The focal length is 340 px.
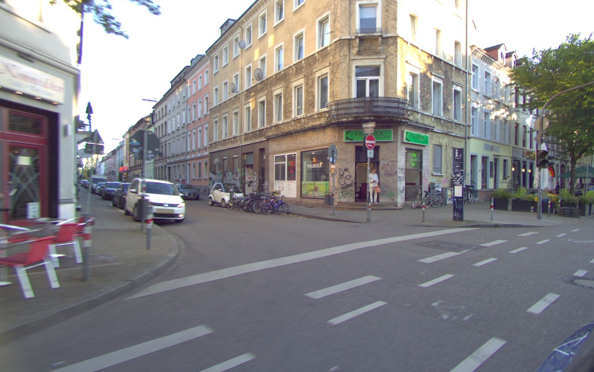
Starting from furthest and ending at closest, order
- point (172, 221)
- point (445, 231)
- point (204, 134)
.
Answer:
point (204, 134), point (172, 221), point (445, 231)

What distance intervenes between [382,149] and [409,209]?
10.7ft

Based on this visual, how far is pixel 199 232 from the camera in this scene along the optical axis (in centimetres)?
1046

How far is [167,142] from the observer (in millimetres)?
51177

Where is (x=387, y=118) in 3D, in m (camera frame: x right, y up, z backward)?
(4.46, 3.20, -16.54)

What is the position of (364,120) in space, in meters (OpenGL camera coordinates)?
(3.40, 3.19, -16.89)

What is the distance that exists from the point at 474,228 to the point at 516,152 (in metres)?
22.4

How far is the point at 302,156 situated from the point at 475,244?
44.8 feet

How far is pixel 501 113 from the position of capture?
88.9 feet

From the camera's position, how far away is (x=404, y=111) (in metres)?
16.8

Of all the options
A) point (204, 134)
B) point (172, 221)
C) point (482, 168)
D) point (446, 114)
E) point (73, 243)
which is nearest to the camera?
point (73, 243)

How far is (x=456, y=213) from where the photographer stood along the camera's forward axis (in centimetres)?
1355

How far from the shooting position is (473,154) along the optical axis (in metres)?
24.8

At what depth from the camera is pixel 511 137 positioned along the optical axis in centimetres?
2870

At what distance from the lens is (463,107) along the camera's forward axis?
73.4ft

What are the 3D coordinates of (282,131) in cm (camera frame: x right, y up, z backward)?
(-97, 341, -2194)

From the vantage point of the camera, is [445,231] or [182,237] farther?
[445,231]

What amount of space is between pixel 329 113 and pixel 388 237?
1021 centimetres

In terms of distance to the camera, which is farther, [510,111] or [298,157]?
[510,111]

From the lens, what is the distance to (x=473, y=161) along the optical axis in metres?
24.8

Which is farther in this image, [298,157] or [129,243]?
[298,157]

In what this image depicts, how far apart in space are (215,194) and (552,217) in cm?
1826

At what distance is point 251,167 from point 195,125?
14.3 meters
